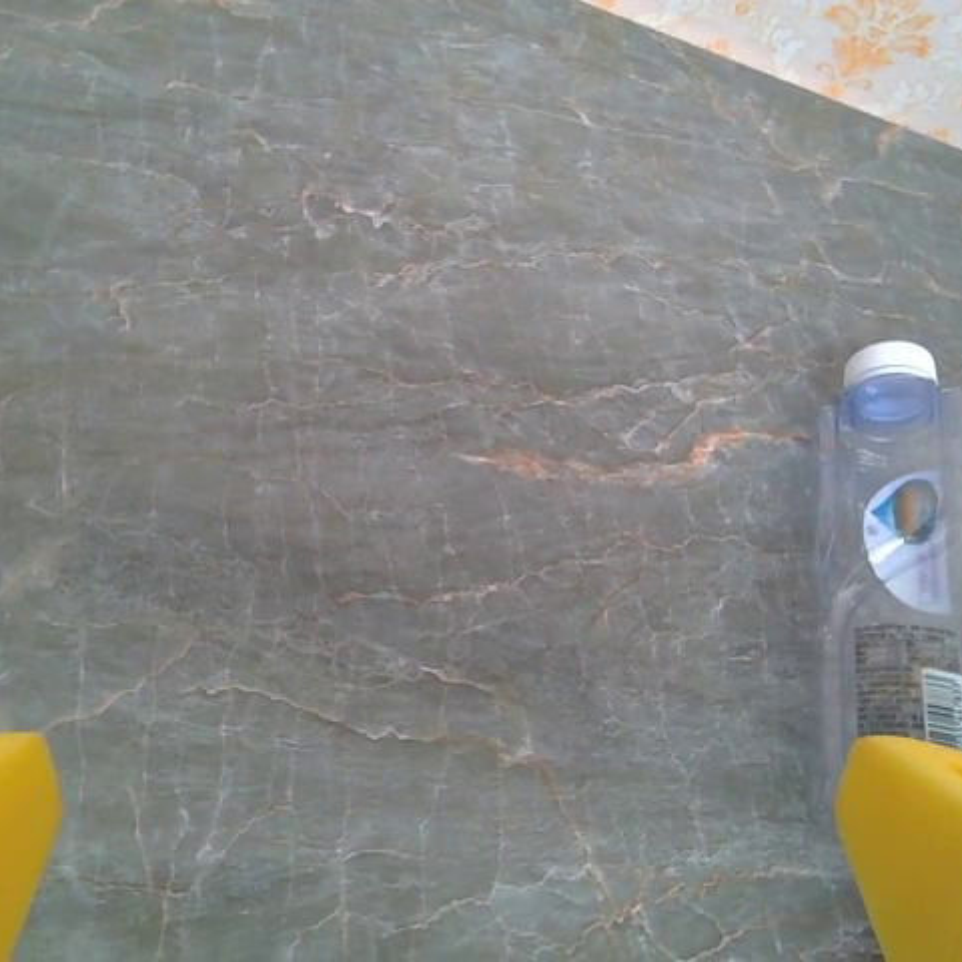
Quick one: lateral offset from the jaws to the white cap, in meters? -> Right 0.169 meters
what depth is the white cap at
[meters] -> About 0.299 meters
